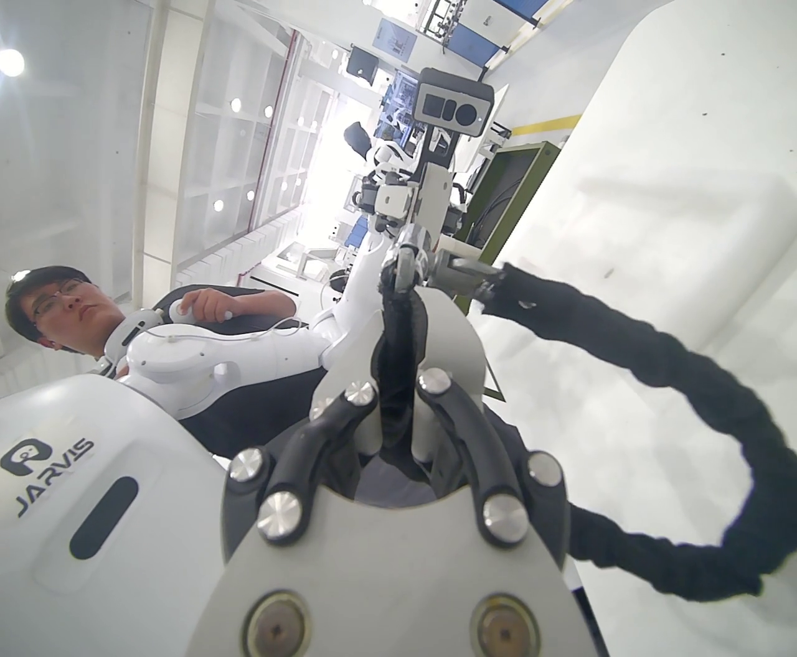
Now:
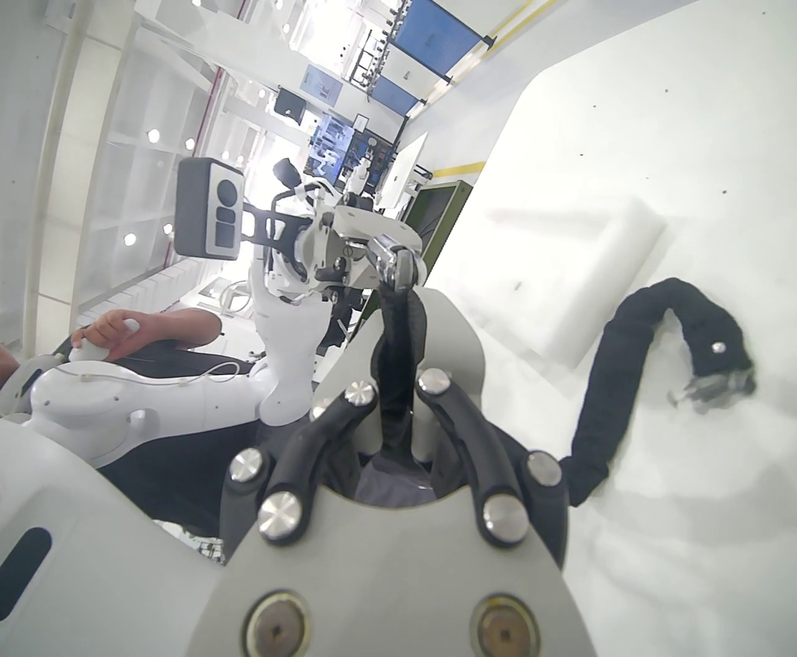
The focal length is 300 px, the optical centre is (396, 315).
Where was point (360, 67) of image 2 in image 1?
[436, 16]
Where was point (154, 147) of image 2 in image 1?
[236, 116]
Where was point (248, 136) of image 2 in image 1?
[321, 100]
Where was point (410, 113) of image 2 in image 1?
[489, 63]
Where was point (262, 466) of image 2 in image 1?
on the gripper
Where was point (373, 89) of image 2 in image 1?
[449, 39]
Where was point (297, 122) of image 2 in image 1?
[369, 82]
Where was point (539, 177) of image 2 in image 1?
[648, 140]
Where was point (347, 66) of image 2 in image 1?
[422, 17]
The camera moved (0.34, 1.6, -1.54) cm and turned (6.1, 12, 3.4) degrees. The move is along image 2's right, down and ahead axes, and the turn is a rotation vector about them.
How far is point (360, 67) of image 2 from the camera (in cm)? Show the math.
Same point in image 1: (436, 16)
Lens distortion: too large to triangulate
Depth ≈ 478.7 cm
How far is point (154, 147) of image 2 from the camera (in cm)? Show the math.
Same point in image 1: (236, 116)
Lens distortion: too large to triangulate
Depth ≈ 433.8 cm
